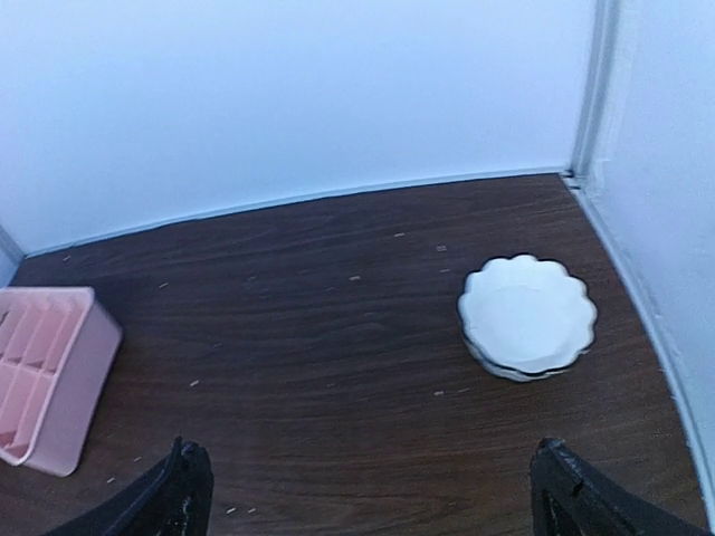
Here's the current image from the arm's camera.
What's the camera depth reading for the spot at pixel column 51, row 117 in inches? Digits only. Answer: 17.3
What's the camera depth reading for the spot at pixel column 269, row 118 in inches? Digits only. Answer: 19.4
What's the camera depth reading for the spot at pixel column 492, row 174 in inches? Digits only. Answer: 22.1
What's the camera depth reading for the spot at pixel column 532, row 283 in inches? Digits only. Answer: 15.3
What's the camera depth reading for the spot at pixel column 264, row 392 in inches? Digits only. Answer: 14.6
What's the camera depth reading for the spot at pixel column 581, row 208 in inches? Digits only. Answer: 18.9
